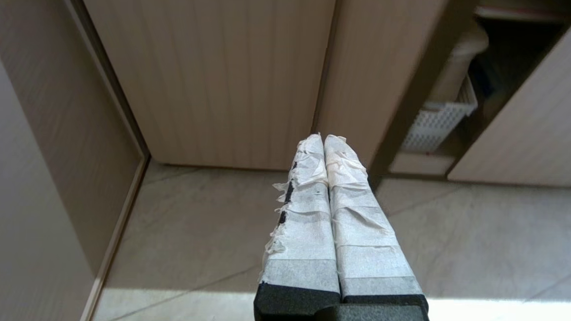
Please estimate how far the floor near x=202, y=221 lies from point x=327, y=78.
494 mm

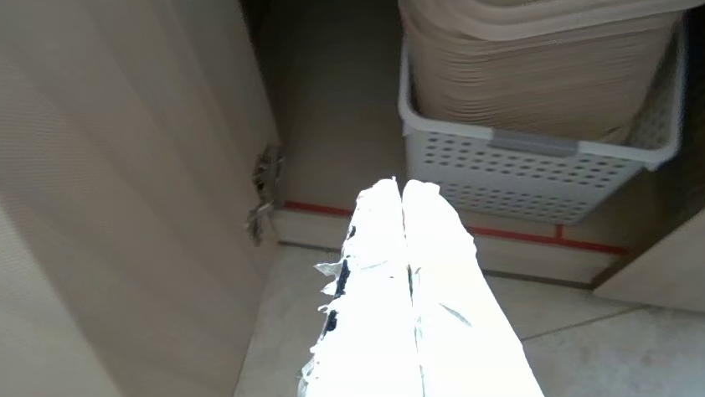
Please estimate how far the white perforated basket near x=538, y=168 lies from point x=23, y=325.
467 mm

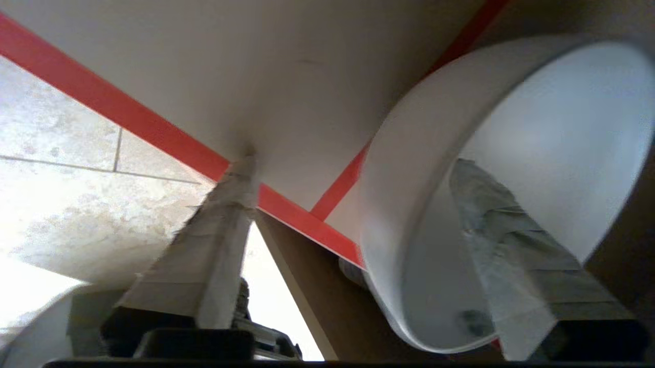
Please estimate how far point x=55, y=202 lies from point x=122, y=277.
194 mm

